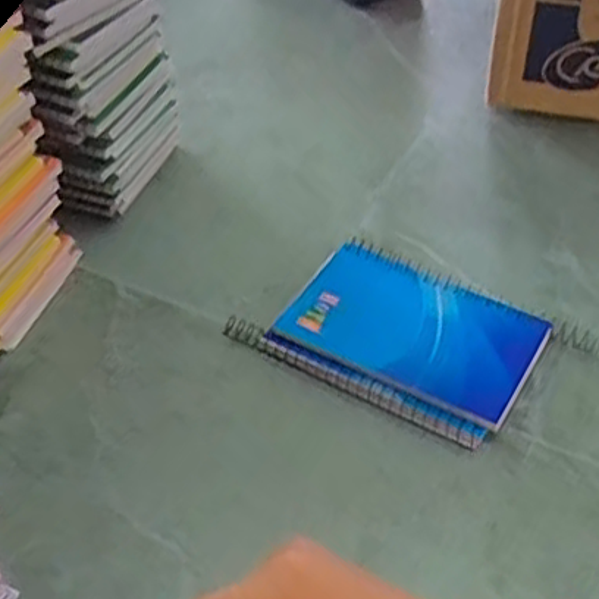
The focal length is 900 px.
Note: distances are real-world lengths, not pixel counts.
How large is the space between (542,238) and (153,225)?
0.249m

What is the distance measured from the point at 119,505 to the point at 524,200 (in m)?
0.315

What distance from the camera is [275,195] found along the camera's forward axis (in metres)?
0.609

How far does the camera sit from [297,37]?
78.1cm

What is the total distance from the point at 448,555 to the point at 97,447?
0.181 m

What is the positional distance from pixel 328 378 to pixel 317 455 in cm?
4.7

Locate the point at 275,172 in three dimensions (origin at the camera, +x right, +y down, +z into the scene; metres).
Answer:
(-0.017, -0.088, 0.621)

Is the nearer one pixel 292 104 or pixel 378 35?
pixel 292 104

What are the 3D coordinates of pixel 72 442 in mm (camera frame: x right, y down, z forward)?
(-115, 73, 465)

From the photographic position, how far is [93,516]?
0.434 meters

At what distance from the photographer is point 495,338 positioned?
1.585ft

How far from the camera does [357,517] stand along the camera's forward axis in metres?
0.427

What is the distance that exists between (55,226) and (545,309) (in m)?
0.292

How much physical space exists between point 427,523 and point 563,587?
0.064 m

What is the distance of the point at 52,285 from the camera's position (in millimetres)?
537

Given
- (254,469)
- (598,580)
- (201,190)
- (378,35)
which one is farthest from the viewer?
(378,35)

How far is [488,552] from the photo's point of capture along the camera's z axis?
1.344 ft

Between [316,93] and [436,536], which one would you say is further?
[316,93]

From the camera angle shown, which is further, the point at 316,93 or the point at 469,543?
the point at 316,93

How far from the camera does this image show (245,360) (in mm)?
491

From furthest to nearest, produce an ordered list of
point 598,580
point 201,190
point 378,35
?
1. point 378,35
2. point 201,190
3. point 598,580

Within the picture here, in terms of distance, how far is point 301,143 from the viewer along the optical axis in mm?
637

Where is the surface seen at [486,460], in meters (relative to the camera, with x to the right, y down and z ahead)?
(0.091, 0.078, 0.442)
